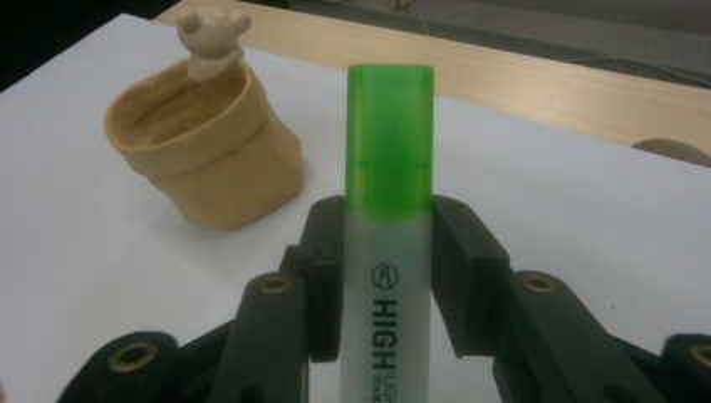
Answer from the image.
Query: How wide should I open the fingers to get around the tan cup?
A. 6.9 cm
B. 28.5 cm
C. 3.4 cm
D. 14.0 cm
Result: A
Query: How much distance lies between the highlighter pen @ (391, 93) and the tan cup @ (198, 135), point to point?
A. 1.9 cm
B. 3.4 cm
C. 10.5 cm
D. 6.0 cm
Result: C
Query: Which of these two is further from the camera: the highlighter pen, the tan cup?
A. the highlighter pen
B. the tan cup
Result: B
